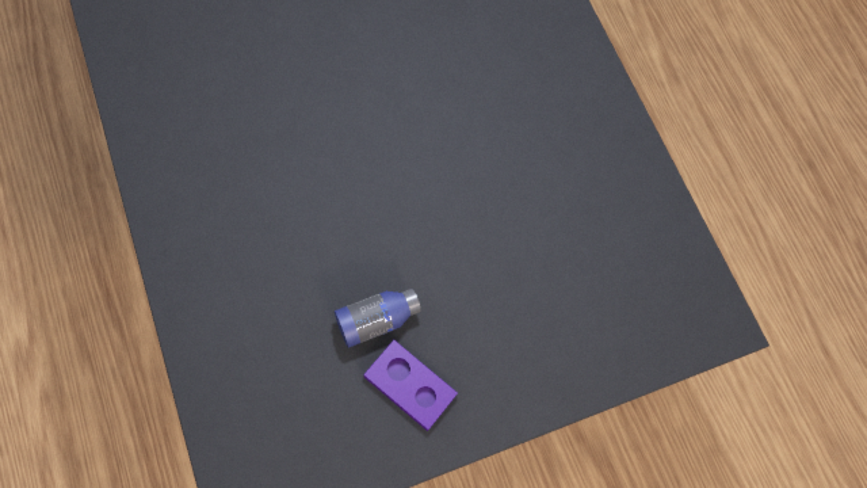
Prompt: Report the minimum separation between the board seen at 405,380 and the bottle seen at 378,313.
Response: 1.1 cm

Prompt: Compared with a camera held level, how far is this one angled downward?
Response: 69°

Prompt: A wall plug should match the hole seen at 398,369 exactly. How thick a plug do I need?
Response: 2.7 cm

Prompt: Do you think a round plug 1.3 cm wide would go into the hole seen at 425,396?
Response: yes

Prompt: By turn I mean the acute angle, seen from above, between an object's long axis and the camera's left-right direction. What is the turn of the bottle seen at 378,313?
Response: 23°

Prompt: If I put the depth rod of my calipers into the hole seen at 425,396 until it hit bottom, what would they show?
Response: 1.0 cm

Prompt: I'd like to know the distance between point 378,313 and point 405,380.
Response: 8.4 cm

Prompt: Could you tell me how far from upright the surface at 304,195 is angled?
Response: 90°

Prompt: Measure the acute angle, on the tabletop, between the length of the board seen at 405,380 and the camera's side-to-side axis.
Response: 39°

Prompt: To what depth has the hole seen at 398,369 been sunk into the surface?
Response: 1.1 cm

